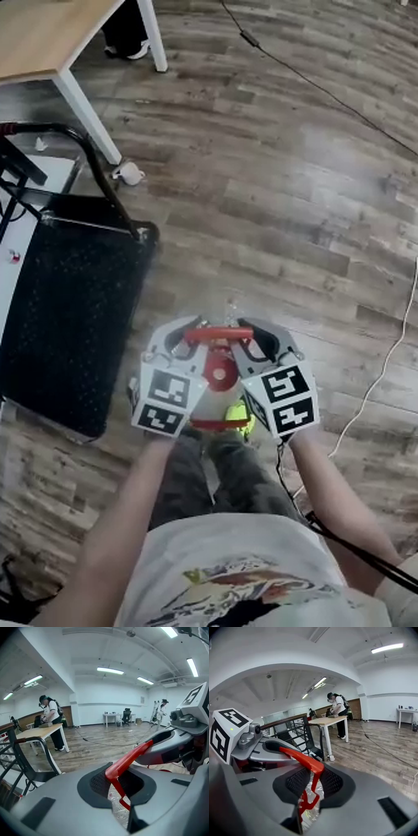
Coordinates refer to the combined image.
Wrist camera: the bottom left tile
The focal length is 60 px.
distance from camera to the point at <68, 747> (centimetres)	178
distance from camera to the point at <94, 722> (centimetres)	431
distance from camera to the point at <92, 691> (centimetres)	356
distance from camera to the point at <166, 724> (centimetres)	306
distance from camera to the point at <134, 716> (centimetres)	468
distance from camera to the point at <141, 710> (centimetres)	459
